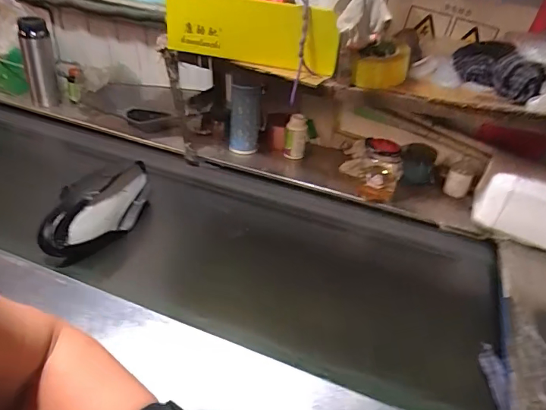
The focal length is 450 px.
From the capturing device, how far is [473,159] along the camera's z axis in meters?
1.03

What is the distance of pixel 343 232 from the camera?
0.91 metres

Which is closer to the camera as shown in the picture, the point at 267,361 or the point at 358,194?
the point at 267,361

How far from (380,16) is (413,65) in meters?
0.21

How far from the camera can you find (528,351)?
668 millimetres

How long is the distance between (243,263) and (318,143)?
501 mm

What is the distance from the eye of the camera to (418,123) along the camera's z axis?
1.03 m

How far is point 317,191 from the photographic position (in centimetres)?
102.2

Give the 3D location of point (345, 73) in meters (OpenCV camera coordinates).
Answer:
(0.137, -0.249, 0.841)

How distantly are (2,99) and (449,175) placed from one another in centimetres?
119.6

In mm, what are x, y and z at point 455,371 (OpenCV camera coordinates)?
(271, 247, 661)

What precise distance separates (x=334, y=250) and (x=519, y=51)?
0.49 metres

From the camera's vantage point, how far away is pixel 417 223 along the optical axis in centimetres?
95.2

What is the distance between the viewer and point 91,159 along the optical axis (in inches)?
43.25

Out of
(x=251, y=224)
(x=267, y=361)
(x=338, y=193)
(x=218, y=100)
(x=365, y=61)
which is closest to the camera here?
(x=267, y=361)

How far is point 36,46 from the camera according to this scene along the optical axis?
112.4cm

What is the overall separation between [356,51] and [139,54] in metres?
0.71

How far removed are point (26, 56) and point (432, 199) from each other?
1.08m

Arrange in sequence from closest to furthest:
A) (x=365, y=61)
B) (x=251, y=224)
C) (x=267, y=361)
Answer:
(x=267, y=361), (x=365, y=61), (x=251, y=224)

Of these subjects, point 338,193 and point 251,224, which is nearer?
point 251,224

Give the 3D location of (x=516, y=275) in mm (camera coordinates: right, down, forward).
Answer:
(497, 145, 907)

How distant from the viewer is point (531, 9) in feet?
2.91

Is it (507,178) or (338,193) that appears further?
(338,193)
